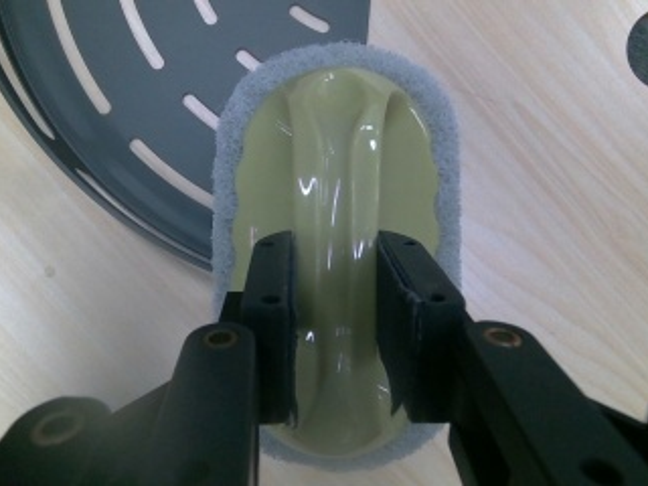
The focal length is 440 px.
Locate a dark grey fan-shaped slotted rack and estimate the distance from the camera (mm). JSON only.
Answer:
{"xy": [171, 92], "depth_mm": 249}

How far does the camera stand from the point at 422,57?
0.864 ft

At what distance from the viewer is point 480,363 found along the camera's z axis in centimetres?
6.7

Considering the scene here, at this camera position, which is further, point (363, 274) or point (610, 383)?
point (610, 383)

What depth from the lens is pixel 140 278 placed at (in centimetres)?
25.3

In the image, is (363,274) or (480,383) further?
(363,274)

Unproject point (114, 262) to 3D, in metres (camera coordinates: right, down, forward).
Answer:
(-0.123, 0.011, 0.251)

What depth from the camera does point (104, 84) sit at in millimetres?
245

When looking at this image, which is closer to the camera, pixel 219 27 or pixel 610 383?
pixel 219 27

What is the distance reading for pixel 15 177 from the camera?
9.57 inches

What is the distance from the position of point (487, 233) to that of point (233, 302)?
0.221m

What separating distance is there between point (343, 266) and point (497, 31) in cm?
23.2

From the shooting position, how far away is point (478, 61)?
0.875 feet

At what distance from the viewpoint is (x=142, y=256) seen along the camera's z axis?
253mm

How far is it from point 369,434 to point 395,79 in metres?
0.091

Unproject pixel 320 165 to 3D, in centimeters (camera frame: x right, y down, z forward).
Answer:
(-0.1, -1.9, 10.5)

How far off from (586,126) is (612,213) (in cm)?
5.5

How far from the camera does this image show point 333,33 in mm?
257
